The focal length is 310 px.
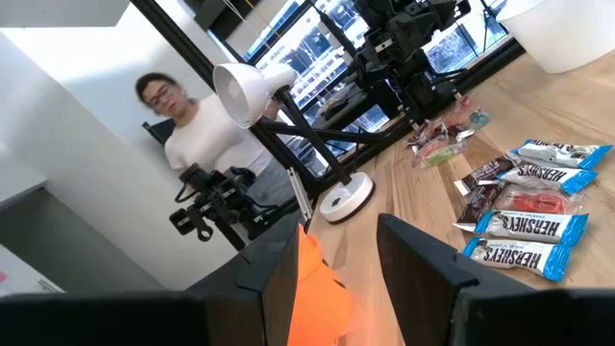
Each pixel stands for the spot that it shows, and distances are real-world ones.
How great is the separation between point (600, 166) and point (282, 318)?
35.7 centimetres

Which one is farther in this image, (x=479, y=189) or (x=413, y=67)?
(x=413, y=67)

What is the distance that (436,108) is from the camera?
0.691 m

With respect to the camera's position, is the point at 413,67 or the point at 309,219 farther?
the point at 309,219

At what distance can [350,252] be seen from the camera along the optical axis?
1.710 feet

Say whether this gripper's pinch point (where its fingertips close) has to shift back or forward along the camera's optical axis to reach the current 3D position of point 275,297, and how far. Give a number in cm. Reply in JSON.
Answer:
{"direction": "back", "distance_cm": 4.0}

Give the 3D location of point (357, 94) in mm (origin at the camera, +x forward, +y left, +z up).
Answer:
(1319, -197, 333)

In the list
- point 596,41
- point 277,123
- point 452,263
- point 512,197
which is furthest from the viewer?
point 277,123

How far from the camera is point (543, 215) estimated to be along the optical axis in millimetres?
287

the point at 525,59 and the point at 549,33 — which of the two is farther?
the point at 525,59

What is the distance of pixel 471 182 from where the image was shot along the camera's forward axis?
1.347ft

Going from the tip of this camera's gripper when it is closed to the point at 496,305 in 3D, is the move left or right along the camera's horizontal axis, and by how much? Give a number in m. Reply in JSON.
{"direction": "right", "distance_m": 0.018}

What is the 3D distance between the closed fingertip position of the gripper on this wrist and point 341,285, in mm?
331

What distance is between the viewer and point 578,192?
0.289 m

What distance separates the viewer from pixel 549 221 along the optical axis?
0.914 feet

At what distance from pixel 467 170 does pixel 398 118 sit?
1.337ft

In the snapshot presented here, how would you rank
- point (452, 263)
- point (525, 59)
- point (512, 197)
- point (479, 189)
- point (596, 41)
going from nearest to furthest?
point (452, 263) → point (512, 197) → point (479, 189) → point (596, 41) → point (525, 59)

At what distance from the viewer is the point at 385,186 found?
60.9 centimetres

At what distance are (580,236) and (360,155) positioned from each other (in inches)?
23.33

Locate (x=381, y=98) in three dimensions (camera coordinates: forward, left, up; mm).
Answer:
(1154, -261, 277)

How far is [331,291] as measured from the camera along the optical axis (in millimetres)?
385

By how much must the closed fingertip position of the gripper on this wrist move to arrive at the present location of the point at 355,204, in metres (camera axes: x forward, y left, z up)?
(0.526, -0.078, -0.042)

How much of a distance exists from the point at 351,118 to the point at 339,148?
0.360m

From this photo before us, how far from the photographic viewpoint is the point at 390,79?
0.683 m

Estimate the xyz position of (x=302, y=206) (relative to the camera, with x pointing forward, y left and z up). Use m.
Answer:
(0.810, 0.022, -0.082)

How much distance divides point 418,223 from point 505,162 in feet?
0.432

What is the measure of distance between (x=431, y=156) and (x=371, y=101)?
0.740 metres
